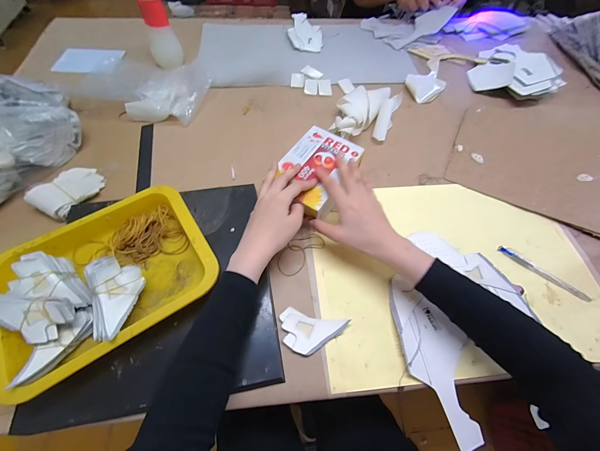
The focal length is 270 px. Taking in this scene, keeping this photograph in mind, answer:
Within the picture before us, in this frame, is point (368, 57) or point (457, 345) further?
point (368, 57)

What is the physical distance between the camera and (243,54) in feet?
2.20

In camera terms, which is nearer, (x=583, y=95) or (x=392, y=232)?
(x=392, y=232)

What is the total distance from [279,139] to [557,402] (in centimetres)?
55.1

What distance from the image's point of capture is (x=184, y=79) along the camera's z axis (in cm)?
58.0

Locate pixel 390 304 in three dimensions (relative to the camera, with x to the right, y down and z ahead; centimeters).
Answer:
(13.5, 11.7, 39.7)

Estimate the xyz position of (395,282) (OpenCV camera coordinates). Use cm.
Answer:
(14.5, 8.7, 40.5)

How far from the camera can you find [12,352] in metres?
0.30

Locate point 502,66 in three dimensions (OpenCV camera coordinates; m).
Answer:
(0.491, -0.385, 0.640)

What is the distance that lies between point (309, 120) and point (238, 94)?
7.01 inches

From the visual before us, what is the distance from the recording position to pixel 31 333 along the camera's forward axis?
1.006ft

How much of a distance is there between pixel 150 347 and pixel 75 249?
0.620 ft

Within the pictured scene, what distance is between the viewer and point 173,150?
1.725ft

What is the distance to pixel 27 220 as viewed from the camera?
1.561 feet

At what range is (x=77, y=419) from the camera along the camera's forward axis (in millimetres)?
300

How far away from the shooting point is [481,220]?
47.7 centimetres

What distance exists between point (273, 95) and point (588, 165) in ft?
2.13

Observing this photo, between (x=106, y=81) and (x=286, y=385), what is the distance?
71.5 centimetres

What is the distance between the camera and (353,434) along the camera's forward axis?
48.0 centimetres

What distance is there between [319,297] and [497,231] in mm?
337

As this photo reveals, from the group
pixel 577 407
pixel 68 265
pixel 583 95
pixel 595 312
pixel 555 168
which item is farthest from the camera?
pixel 583 95

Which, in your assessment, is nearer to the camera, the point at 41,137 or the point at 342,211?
the point at 342,211

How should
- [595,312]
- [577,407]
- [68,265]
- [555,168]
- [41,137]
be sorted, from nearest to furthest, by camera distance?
[577,407], [68,265], [595,312], [41,137], [555,168]
